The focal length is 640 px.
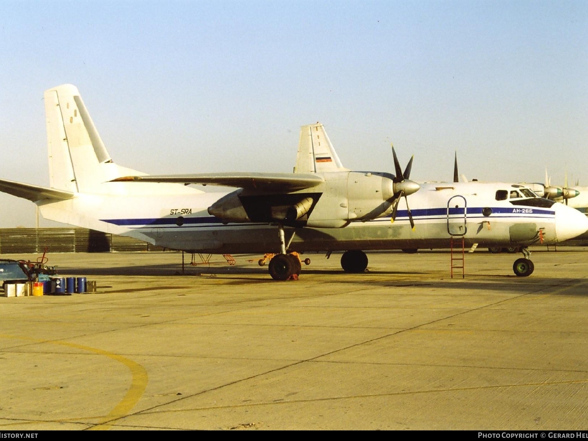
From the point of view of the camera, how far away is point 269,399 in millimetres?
6957

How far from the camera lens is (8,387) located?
7713 millimetres

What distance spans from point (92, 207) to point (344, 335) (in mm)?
20948

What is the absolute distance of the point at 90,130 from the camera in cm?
3012

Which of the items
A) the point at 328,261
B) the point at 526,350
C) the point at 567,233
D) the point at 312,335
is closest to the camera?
the point at 526,350

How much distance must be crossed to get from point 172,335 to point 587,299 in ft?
34.0

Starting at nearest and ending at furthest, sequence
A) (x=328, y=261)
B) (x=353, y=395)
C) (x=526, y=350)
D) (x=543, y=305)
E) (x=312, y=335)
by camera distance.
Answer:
1. (x=353, y=395)
2. (x=526, y=350)
3. (x=312, y=335)
4. (x=543, y=305)
5. (x=328, y=261)

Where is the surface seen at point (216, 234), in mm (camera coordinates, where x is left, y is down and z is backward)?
(3379, 635, -28232)

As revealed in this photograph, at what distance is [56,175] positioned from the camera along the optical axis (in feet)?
98.3

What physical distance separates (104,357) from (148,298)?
30.6 ft

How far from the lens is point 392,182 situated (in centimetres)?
2416

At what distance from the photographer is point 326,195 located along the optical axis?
967 inches

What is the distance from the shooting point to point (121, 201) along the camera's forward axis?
2953 cm

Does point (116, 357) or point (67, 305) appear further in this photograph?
point (67, 305)

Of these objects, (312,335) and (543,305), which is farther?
(543,305)

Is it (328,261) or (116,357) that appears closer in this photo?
(116,357)

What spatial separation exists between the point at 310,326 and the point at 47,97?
22560mm

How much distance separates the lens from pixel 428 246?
1030 inches

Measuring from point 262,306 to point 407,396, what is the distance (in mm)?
9139

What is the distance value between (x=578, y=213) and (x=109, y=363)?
21018 mm

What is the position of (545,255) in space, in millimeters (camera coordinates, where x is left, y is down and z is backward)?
(-17226, 2389, -44166)

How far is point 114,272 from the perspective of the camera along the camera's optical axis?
1315 inches

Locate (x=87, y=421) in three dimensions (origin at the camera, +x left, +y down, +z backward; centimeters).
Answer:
(201, 195, -624)
